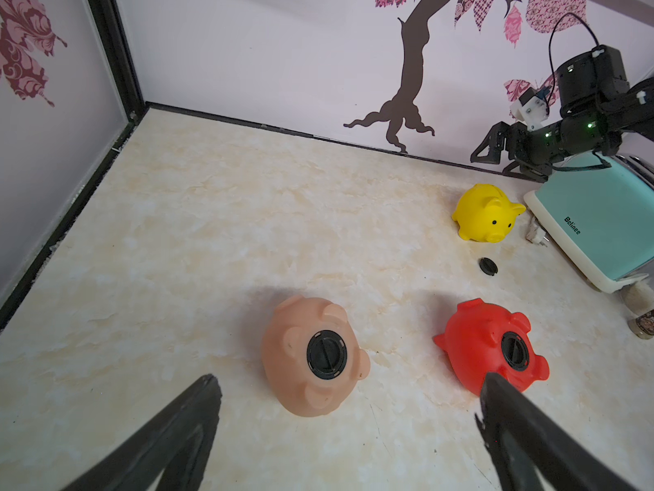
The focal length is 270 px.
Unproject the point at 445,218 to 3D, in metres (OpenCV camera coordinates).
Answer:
(0.264, -0.057, 0.591)

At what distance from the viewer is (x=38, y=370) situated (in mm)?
315

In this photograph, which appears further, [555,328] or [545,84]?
[545,84]

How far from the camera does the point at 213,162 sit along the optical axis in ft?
1.789

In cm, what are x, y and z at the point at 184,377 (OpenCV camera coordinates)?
(-16.3, 14.1, 33.4)

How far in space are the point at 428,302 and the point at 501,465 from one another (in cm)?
39.4

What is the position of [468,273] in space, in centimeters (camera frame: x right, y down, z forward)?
(27.3, 5.0, 51.2)

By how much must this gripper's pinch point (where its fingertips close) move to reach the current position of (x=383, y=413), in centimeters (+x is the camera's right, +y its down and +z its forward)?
(6.5, 15.1, 25.3)

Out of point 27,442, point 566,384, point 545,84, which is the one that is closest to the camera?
point 27,442

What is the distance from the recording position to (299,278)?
43.7 cm

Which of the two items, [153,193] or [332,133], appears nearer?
[153,193]

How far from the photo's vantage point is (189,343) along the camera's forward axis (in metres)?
0.355

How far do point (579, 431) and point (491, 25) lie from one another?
70.3cm

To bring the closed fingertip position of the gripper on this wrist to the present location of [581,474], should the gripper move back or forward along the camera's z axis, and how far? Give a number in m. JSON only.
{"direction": "back", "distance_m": 0.042}

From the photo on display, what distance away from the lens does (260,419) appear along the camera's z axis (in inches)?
12.73

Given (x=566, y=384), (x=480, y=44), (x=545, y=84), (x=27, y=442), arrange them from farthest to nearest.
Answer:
(x=545, y=84) → (x=480, y=44) → (x=566, y=384) → (x=27, y=442)

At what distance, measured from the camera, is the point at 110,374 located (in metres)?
0.324

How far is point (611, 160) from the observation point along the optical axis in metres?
0.521

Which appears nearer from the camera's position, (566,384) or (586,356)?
(566,384)

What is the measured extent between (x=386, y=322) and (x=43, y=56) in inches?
23.64

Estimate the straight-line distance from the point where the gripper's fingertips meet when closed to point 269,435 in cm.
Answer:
27.5

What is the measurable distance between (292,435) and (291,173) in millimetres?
425

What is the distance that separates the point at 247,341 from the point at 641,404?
634 millimetres

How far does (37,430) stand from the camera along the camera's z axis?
11.39 inches

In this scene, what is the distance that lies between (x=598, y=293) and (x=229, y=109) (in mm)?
897

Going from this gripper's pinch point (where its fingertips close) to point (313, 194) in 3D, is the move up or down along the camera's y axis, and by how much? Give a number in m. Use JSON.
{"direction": "up", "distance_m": 0.143}

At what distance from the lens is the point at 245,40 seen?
1.776ft
